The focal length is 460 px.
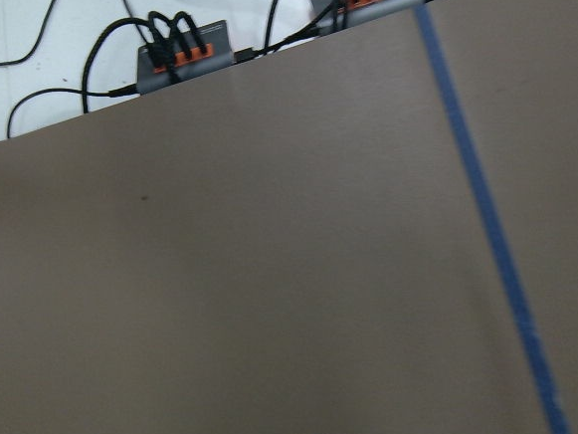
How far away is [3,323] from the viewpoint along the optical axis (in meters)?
0.312

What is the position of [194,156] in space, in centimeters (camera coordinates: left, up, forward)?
(6.5, 4.1, 31.6)

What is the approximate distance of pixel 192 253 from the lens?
0.299 metres

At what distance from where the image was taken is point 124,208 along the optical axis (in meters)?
0.316

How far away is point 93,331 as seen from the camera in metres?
0.299

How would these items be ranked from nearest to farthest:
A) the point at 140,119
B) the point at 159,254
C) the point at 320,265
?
the point at 320,265, the point at 159,254, the point at 140,119

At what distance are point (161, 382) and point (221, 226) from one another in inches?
4.05

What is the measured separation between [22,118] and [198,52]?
0.745 ft

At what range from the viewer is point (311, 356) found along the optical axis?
270 millimetres

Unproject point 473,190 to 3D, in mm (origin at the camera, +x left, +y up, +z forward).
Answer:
(-111, 16, 276)

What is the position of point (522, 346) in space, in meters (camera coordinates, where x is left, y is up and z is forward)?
(-0.128, -0.071, 0.251)

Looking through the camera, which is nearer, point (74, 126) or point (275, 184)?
point (275, 184)

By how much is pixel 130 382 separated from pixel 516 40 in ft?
1.069

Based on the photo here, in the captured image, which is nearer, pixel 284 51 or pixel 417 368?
pixel 417 368

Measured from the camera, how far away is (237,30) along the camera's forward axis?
44.6cm

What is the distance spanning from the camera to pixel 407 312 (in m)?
0.266

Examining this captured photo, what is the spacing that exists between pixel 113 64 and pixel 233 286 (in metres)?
0.302

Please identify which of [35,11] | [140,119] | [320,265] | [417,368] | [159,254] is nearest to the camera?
[417,368]

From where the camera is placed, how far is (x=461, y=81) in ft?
0.962

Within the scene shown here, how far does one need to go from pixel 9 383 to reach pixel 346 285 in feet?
0.752

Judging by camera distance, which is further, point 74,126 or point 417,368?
point 74,126

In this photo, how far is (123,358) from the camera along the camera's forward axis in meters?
0.291

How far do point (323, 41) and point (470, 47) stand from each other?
0.316 feet
